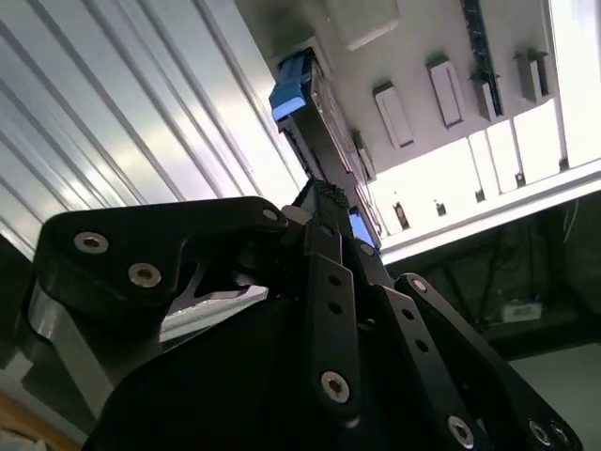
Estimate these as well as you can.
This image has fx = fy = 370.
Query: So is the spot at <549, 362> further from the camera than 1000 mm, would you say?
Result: yes
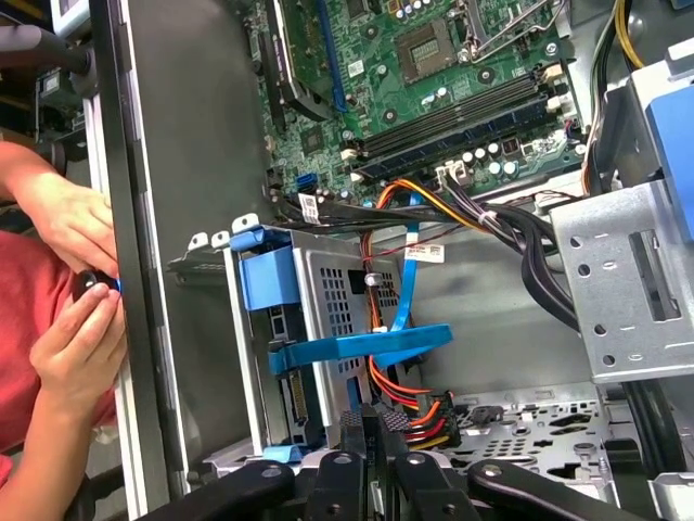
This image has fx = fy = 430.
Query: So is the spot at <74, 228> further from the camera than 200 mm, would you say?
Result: yes
